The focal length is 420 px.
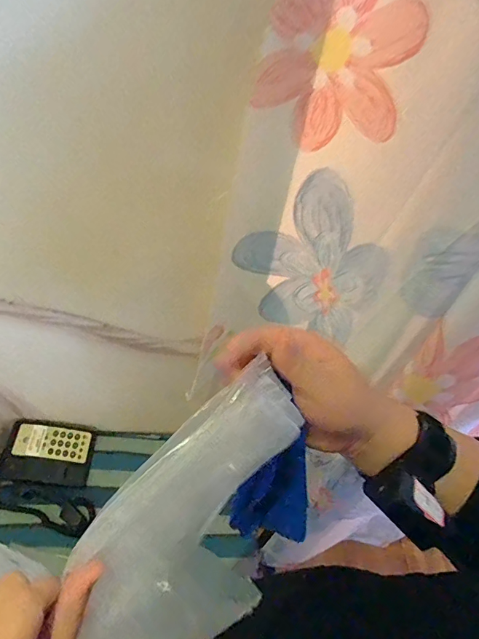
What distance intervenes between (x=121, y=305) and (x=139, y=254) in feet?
0.40

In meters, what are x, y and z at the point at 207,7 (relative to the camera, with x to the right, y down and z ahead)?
(-0.032, -0.296, 0.428)

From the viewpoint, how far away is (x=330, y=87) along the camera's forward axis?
46.6cm

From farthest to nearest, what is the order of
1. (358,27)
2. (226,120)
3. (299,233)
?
(299,233)
(226,120)
(358,27)

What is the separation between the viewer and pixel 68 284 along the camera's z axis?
728 millimetres

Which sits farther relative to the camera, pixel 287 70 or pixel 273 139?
pixel 273 139

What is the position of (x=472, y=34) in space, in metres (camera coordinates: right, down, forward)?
(0.175, -0.215, 0.356)

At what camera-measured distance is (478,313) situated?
0.38 meters

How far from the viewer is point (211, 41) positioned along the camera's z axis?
45.1 cm

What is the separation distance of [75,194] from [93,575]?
52.5 centimetres

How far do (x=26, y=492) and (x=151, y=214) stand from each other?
77.4 centimetres

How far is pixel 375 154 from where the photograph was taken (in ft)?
1.57

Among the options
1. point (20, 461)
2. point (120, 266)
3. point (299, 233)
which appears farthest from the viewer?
point (20, 461)

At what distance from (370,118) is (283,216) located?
0.17 metres

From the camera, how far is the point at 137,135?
0.54m

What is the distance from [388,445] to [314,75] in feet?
1.22

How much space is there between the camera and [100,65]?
481 mm

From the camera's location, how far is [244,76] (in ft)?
1.55

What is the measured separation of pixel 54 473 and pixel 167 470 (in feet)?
3.00

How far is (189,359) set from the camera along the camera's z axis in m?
0.86

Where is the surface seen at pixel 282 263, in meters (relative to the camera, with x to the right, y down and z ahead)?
(0.063, -0.083, 0.651)

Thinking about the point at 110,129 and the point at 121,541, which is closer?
the point at 121,541

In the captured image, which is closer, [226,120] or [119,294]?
[226,120]
